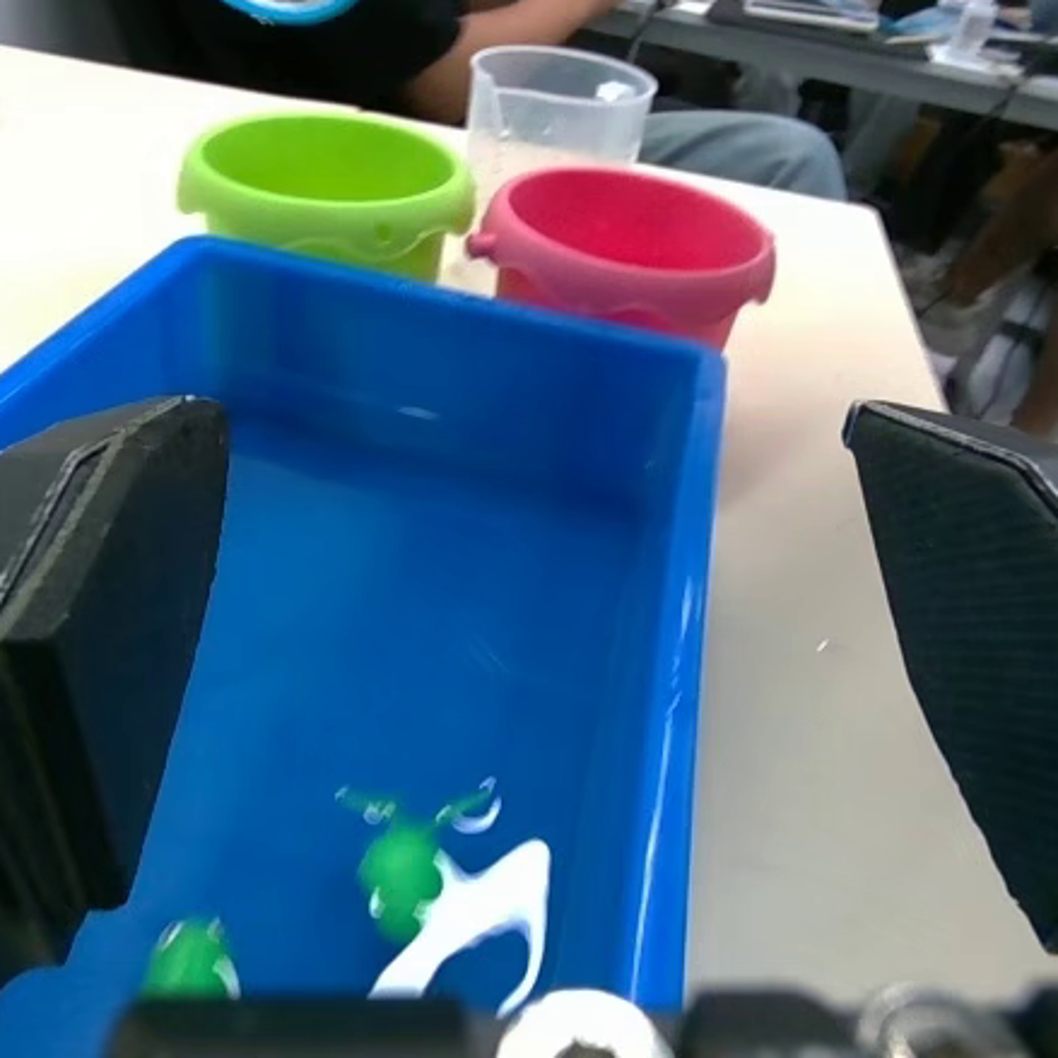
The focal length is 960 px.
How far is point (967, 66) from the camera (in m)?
1.15
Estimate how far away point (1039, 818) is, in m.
0.07
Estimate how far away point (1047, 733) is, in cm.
6.9
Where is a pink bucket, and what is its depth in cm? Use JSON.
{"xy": [625, 239], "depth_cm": 42.4}
